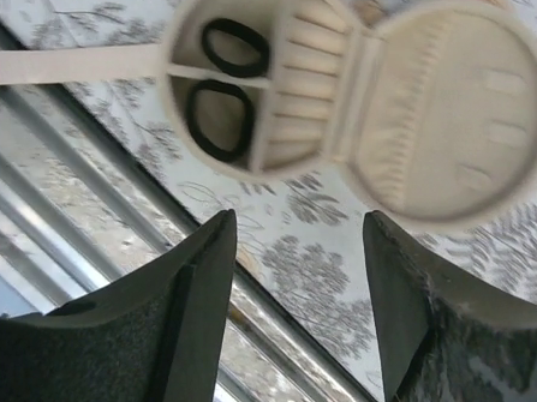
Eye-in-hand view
how much further forward from fingertips to the cream round jewelry box at (434, 103)
Tell me briefly.
Roughly 2.8 inches.
Operator check: the cream round jewelry box at (434, 103) left or right of TCP? Tell me briefly.
Right.
